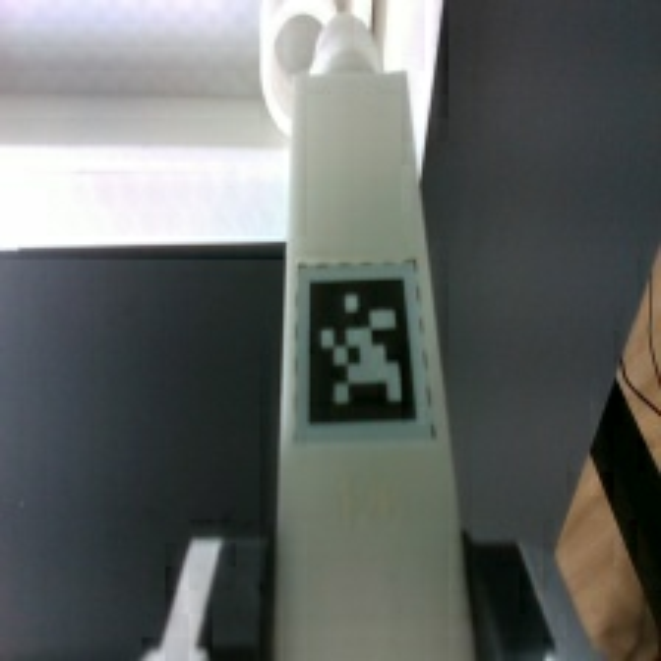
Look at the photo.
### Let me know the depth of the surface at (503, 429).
32.0 cm

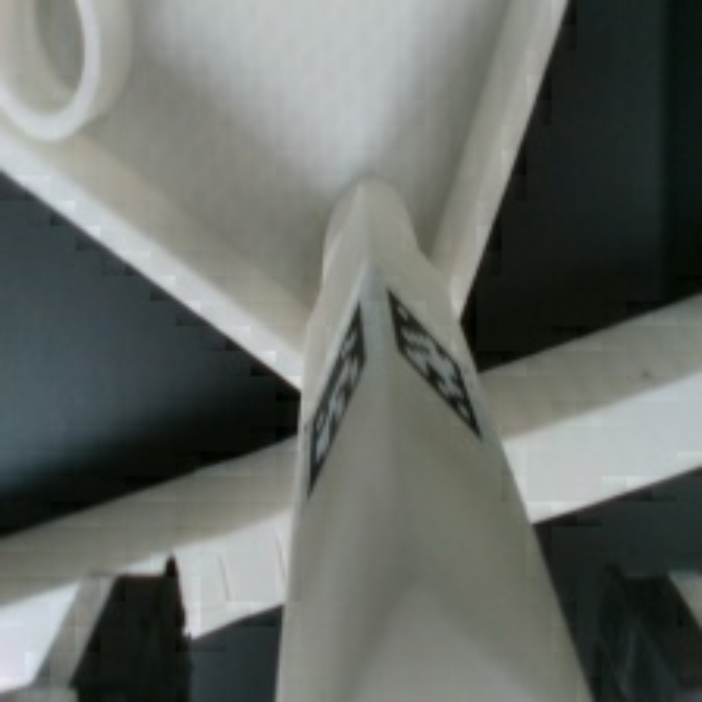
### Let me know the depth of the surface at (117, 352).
18.4 cm

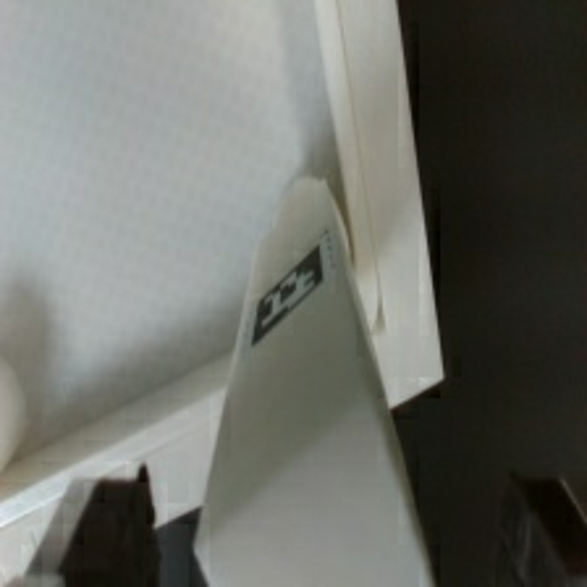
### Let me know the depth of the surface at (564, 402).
20.9 cm

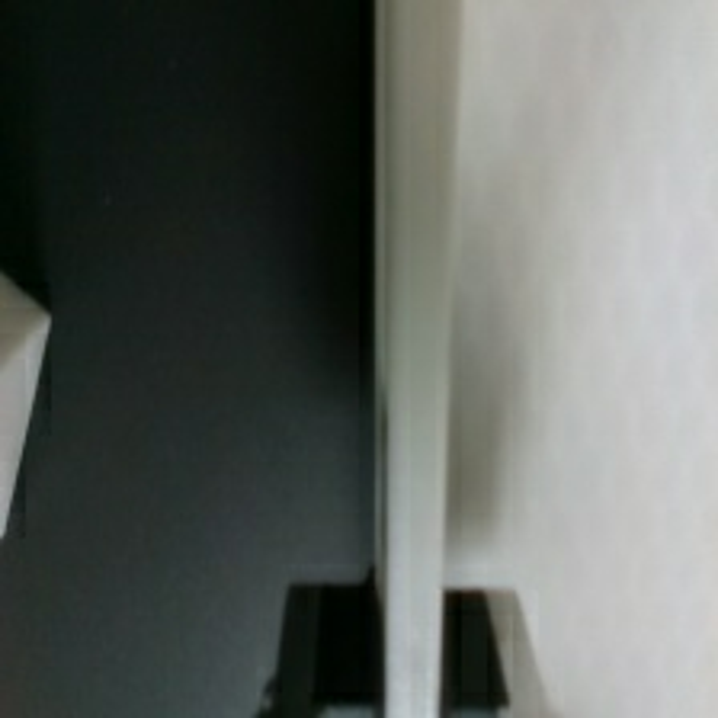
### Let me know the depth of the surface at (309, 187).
8.6 cm

